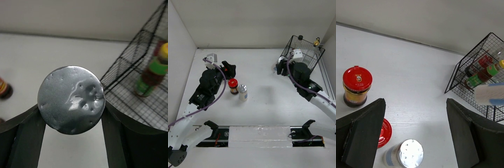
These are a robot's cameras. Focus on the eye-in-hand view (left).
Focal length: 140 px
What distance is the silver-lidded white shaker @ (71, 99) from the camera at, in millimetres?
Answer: 114 millimetres
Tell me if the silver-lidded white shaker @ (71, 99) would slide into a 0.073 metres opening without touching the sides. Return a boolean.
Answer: true
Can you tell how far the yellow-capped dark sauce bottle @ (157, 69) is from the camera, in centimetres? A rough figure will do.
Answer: 29 centimetres
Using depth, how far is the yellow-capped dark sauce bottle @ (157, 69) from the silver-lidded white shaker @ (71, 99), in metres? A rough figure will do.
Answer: 0.25 metres
